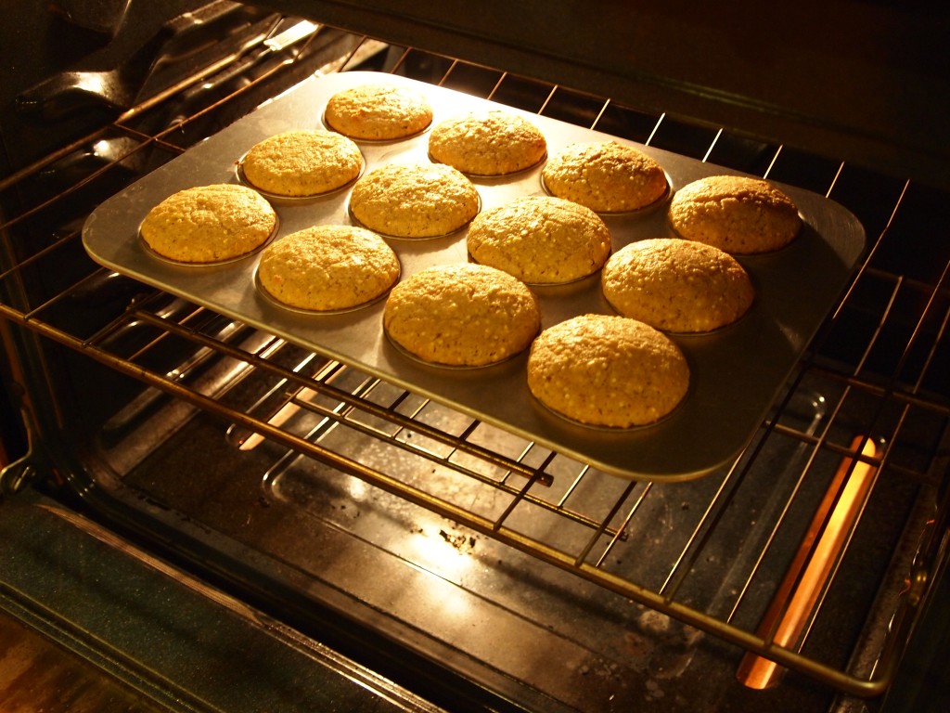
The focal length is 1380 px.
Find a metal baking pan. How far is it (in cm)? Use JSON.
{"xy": [505, 392], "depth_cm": 63.7}
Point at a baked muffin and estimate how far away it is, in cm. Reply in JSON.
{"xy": [607, 371], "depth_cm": 62.2}
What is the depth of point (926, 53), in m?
0.467
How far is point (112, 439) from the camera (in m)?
0.838
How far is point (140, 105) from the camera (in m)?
0.756
